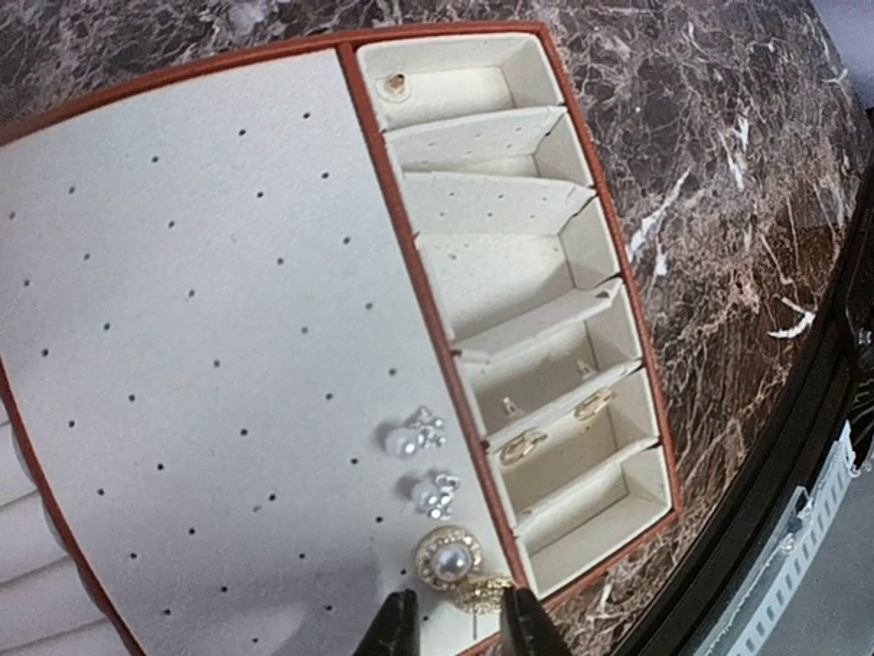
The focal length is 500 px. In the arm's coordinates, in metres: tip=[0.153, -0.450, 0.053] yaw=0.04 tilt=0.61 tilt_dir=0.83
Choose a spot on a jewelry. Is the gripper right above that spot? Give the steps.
Jewelry: pixel (446, 555)
Where the gripper would land: (435, 586)
Offset right in the picture ≈ 0.002 m
Offset up in the picture ≈ 0.007 m
Picture right, in the arm's axes = (cos(yaw), sin(yaw)) = (cos(0.04), sin(0.04)) = (0.999, 0.040)
Picture up, in the arm's axes = (-sin(yaw), cos(yaw)) = (-0.040, 0.999)
Move = offset right × picture right + offset up × picture up = 0.002 × (0.999, 0.040) + 0.007 × (-0.040, 0.999) = (0.002, 0.007) m
Target = tip + move = (0.153, -0.450) + (0.002, 0.007) = (0.155, -0.443) m
Length of the move = √(0.002² + 0.007²) = 0.007 m
Lined up (within 0.02 m)? 0.007 < 0.02, so yes
